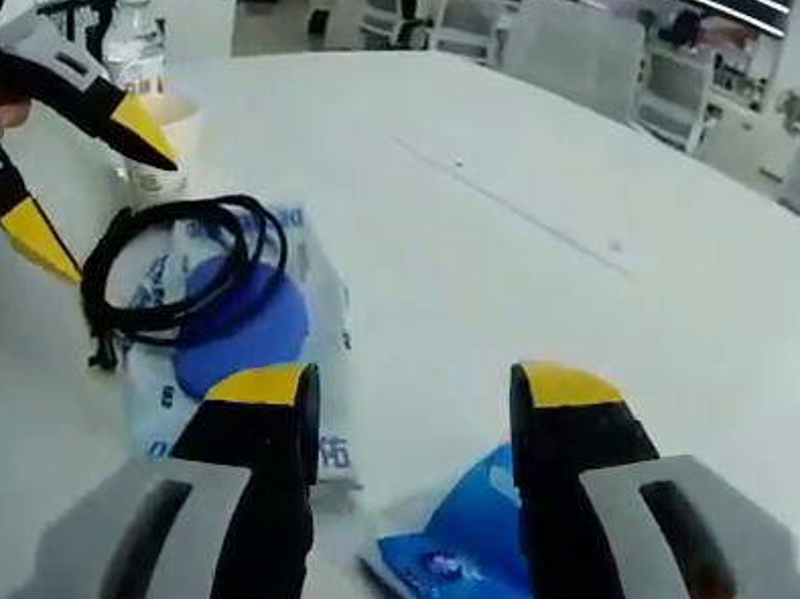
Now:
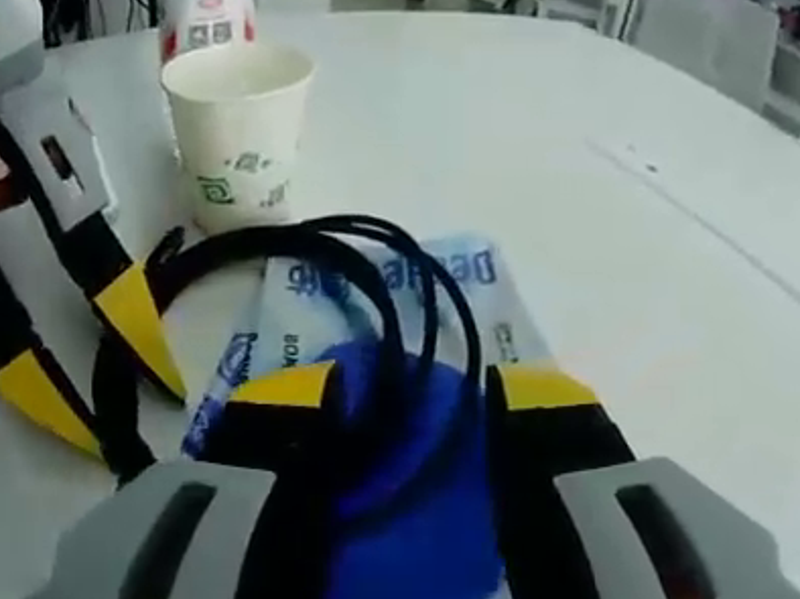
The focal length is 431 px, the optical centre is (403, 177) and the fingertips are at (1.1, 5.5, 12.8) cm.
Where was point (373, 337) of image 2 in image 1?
[228, 252]
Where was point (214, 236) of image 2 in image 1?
[147, 209]
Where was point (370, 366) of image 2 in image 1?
[222, 264]
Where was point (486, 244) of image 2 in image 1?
[298, 205]
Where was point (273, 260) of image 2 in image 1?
[177, 221]
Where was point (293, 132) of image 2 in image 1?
[193, 148]
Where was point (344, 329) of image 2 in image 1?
[215, 250]
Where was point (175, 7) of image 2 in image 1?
[114, 70]
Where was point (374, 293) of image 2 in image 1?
[233, 231]
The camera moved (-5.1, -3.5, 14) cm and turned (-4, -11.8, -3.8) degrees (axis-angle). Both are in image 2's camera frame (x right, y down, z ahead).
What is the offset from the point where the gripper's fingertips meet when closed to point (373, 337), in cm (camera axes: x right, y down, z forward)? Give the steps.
Match in image 1: (228, 252)
Lens distortion: small
Corrected for the turn = (228, 252) rotated by (4, 11.8, 3.8) degrees = (322, 210)
Shift in y = 210 − 337 = -127 px
Pixels from centre = 210 − 177 = 33 px
Depth = (focal length × move down − pixels from centre × move ahead) ÷ shift = (431 × (-3.5) − 33 × 14) ÷ (-127) = (-1508.5 − 462) ÷ (-127) = -1970.5 ÷ (-127) = 15.5 cm
Right of the camera ≈ -1.1 cm
Down from the camera ≈ 6.1 cm
From the fingertips = (right, down, depth) − fingertips = (-1.1, 6.1, 15.5) − (1.1, 5.5, 12.8) = (-2.2, 0.6, 2.7) cm
Between the fingers? no
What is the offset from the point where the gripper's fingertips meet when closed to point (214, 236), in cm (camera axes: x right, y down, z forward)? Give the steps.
Match in image 1: (147, 209)
Lens distortion: large, but it has little effect on this depth
Corrected for the turn = (147, 209) rotated by (4, 11.8, 3.8) degrees = (255, 165)
Shift in y = 165 − 236 = -71 px
Pixels from centre = 165 − 177 = -12 px
Depth = (focal length × move down − pixels from centre × move ahead) ÷ shift = (431 × (-3.5) − (-12) × 14) ÷ (-71) = (-1508.5 − (-168)) ÷ (-71) = -1340.5 ÷ (-71) = 18.9 cm
Right of the camera ≈ -9.0 cm
Down from the camera ≈ 2.8 cm
From the fingertips = (right, down, depth) − fingertips = (-9.0, 2.8, 18.9) − (1.1, 5.5, 12.8) = (-10.1, -2.7, 6.1) cm
Between the fingers? no
